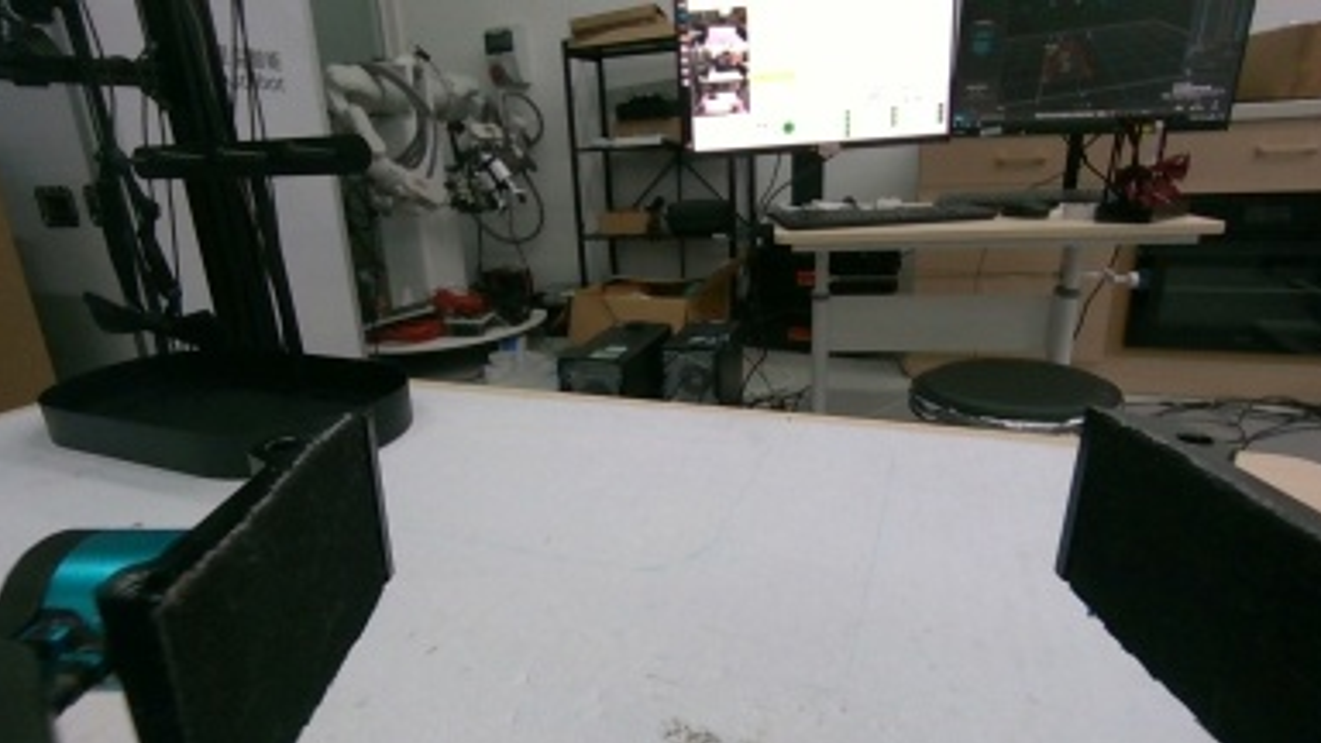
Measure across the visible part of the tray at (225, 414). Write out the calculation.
Actual size ≈ 25.5 cm
Edge pixels: (43, 414), (411, 414)
Apparent size = 411 - 43 = 368 px
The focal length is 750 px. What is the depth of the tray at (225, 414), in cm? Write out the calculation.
Distance from the camera = focal length × actual size / apparent size = 750 × 25.5 / 368 = 52.0 cm
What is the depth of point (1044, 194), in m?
1.66
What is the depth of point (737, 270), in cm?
297.3
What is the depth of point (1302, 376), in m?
2.18
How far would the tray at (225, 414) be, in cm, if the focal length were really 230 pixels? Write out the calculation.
Distance from the camera = focal length × actual size / apparent size = 230 × 25.5 / 368 = 15.9 cm
